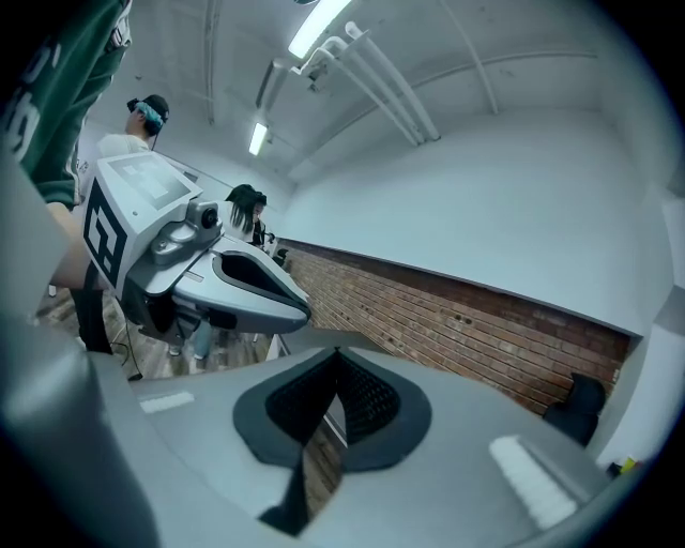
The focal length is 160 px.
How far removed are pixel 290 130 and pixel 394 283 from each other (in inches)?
125.80

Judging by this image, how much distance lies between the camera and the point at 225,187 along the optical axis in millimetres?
3402

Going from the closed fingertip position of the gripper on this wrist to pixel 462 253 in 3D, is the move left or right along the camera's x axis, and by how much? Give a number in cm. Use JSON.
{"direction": "right", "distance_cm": 77.4}

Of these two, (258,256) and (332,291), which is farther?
(332,291)

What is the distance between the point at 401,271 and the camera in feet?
4.341

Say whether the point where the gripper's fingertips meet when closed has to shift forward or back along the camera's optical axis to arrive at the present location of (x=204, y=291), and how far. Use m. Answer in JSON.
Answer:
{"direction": "back", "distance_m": 0.021}

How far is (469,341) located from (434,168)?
1.397 meters

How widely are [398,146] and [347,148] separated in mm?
1102

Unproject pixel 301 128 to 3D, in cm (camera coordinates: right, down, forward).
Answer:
(-70.7, -248.8, 228.2)

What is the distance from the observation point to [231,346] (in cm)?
150.7

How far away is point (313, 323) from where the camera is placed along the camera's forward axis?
2037 mm

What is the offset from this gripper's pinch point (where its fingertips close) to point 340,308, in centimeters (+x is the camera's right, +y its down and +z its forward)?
(0.5, 39.4, 163.3)

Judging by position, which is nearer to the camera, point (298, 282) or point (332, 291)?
point (332, 291)

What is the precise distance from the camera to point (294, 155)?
312.7 cm

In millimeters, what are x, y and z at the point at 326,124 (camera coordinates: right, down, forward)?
(-226, -2322, 2071)

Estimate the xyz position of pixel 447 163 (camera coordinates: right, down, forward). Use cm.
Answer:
(91.2, -89.9, 107.3)

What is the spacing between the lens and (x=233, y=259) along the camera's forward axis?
0.130 m

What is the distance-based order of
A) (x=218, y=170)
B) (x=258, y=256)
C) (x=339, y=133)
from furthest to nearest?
(x=218, y=170) > (x=339, y=133) > (x=258, y=256)

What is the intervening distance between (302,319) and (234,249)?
3.59 inches

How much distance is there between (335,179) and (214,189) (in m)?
3.294

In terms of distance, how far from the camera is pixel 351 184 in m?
2.128

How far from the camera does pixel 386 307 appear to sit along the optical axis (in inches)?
52.16

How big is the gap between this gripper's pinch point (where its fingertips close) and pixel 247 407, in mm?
70

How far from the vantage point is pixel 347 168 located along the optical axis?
2391 mm

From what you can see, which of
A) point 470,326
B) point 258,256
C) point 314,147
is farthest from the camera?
point 314,147

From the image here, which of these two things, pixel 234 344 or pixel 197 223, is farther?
pixel 234 344

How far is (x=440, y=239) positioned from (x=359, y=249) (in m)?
0.792
